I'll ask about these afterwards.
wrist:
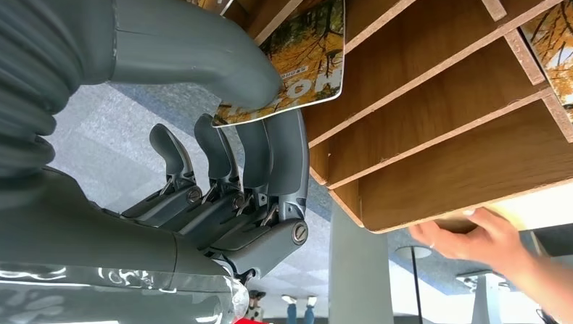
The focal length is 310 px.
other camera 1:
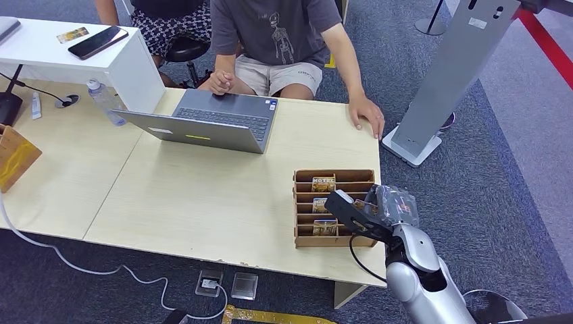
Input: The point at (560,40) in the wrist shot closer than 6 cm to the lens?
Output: no
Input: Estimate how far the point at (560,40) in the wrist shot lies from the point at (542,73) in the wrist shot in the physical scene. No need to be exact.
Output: 1 cm
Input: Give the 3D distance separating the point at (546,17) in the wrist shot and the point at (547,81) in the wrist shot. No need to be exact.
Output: 2 cm
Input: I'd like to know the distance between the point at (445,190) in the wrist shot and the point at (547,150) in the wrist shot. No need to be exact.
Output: 4 cm
